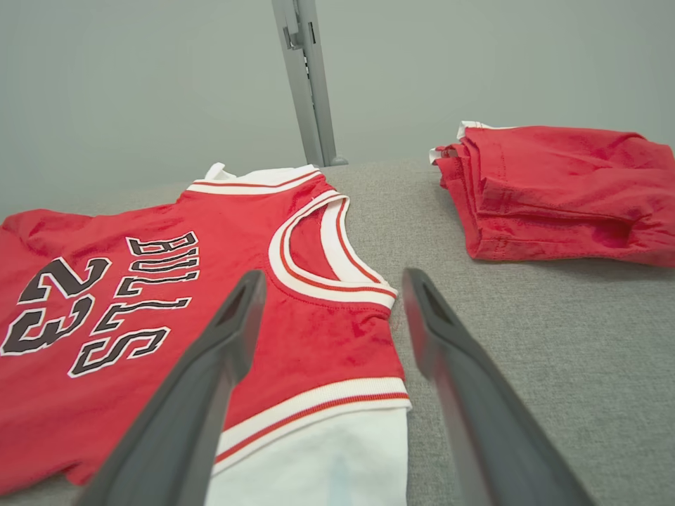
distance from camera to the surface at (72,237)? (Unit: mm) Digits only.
322
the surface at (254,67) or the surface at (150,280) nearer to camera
surface at (150,280)
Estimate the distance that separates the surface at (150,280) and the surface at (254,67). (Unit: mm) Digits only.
522
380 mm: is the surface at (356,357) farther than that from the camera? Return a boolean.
false
